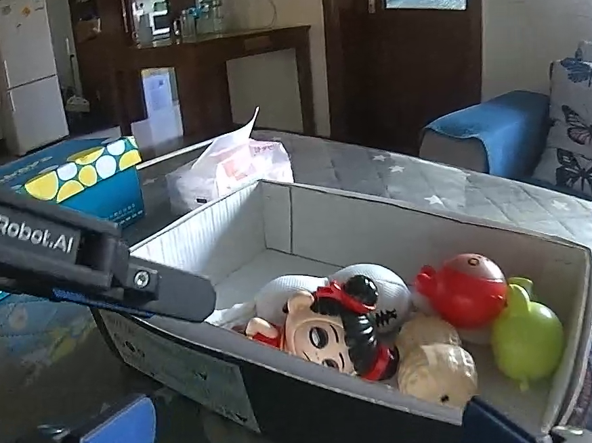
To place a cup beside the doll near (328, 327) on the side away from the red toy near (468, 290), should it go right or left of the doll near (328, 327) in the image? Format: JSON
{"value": "left"}
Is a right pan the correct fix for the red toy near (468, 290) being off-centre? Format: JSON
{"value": "yes"}
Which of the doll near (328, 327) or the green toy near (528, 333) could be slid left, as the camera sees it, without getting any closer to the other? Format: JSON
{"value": "the doll"}
